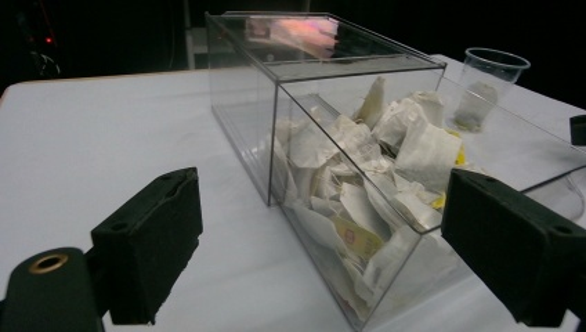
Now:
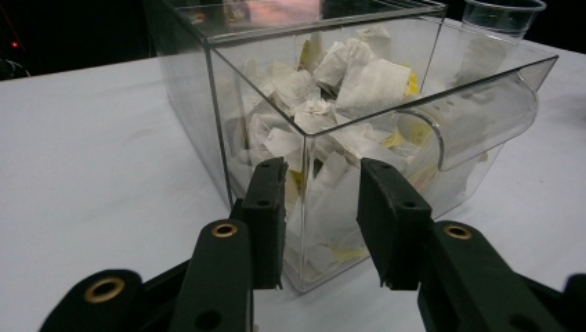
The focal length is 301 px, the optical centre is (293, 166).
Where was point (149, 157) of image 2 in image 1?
[199, 155]
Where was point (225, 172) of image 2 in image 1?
[270, 171]
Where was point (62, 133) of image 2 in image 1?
[126, 129]
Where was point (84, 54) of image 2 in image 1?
[112, 55]
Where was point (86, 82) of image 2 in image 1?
[140, 87]
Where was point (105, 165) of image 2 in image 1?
[164, 158]
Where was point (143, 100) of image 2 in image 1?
[189, 107]
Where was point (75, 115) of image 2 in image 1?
[134, 115]
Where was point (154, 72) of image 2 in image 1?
[196, 84]
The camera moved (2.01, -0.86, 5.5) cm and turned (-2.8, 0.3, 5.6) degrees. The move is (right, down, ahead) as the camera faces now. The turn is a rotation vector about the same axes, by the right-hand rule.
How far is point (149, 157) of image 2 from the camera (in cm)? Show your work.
Same point in image 1: (199, 155)
Lens distortion: small
Without the rotation = (199, 155) rotated by (2.8, -0.3, -5.6) degrees = (196, 150)
Parallax in x = 196 - 149 = 47 px
Pixels from centre = 196 - 293 = -97 px
Depth = (focal length * move right - pixels from centre * move ahead) / parallax = (301 * 2.01 - (-97) * 5.5) / 47 = (605.01 - (-533.5)) / 47 = 1138.51 / 47 = 24.2 cm
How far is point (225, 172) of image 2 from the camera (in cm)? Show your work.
Same point in image 1: (270, 171)
Lens distortion: small
Without the rotation = (270, 171) rotated by (2.8, -0.3, -5.6) degrees = (268, 159)
Parallax in x = 268 - 225 = 43 px
Pixels from centre = 268 - 293 = -25 px
Depth = (focal length * move right - pixels from centre * move ahead) / parallax = (301 * 2.01 - (-25) * 5.5) / 43 = (605.01 - (-137.5)) / 43 = 742.51 / 43 = 17.3 cm
